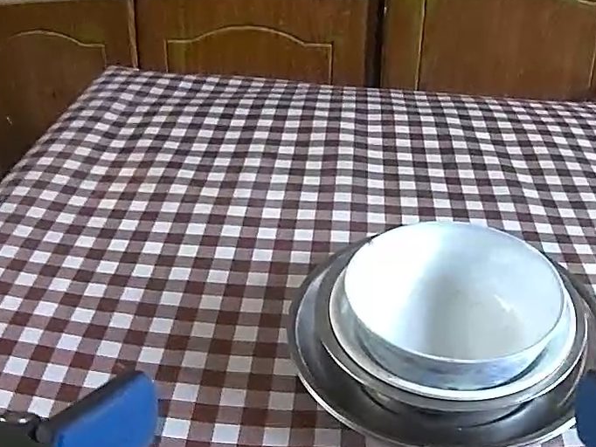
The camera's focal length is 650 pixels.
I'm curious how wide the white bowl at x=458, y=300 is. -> Close to 12.5 cm.
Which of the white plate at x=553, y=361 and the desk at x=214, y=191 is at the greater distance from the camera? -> The desk is further.
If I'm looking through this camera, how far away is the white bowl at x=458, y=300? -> It's roughly 39.1 cm from the lens.
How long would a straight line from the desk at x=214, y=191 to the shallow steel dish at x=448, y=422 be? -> Just about 33.7 cm.
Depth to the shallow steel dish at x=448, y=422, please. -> Somewhere near 34.6 cm.
